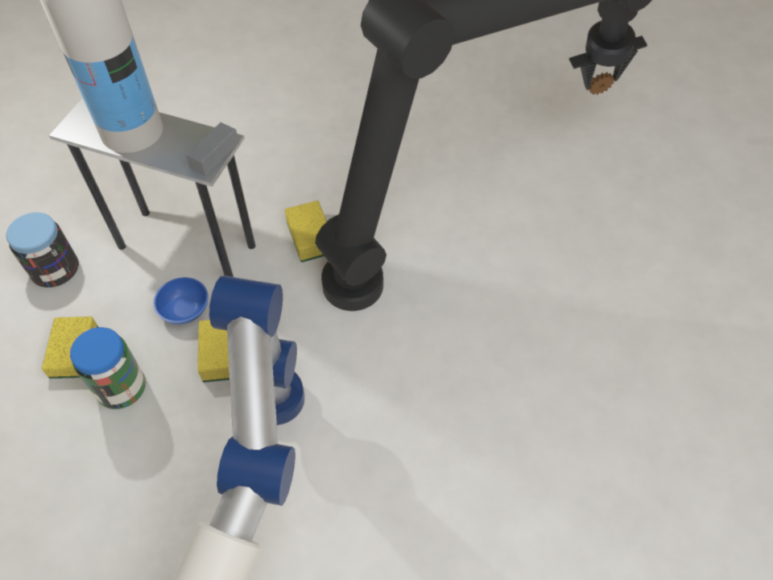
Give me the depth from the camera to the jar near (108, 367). 39.6 in.
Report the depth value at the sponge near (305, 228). 48.9 in.
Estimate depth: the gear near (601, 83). 48.8 in.
